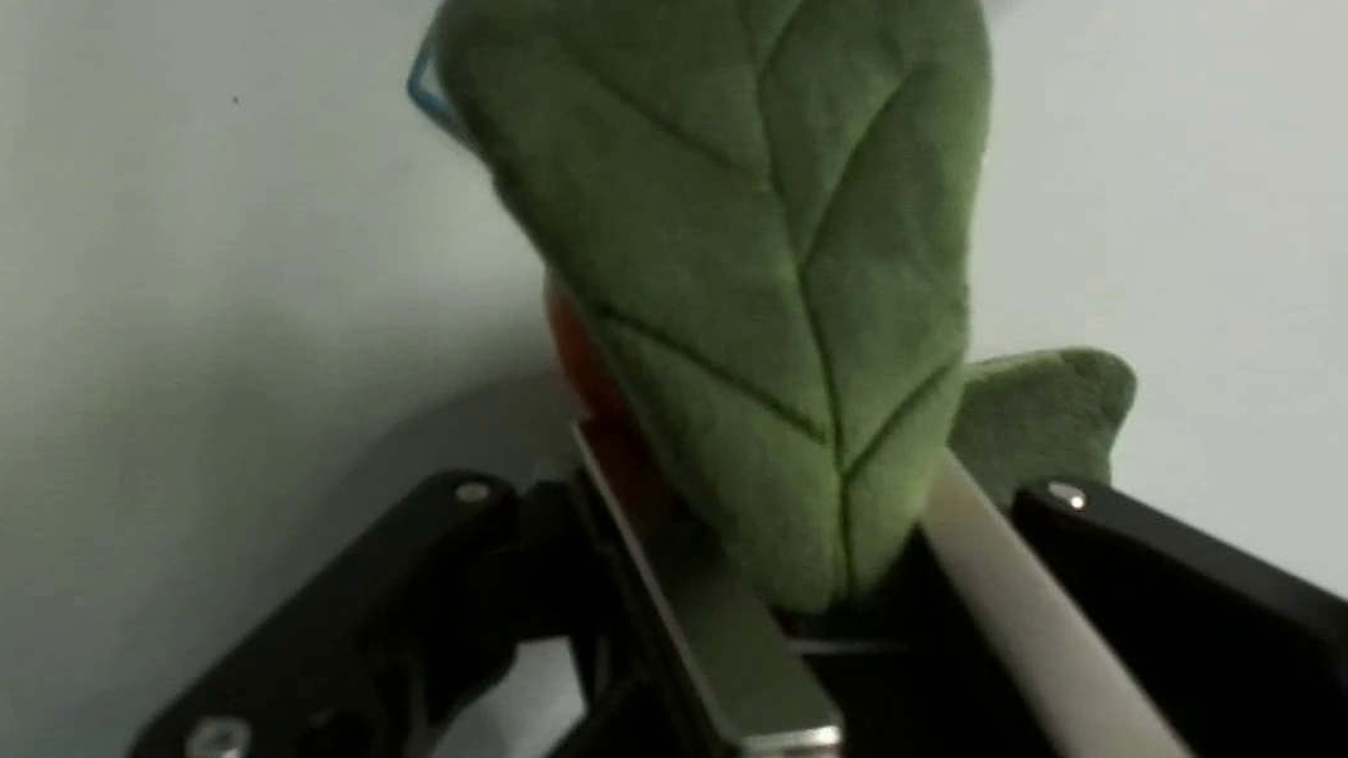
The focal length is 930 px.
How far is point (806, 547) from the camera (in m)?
0.09
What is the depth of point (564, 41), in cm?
9.5
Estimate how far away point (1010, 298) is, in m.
0.20
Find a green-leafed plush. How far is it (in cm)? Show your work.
Pixel: (778, 163)
Edge pixels: (588, 327), (991, 83)
Size in the image = √((991 − 588)² + (327 − 83)²) = 471 px
True size ≈ 4.8 cm
Depth = focal length × true size ÷ size in the image = 930 × 4.8 ÷ 471 = 9.5 cm
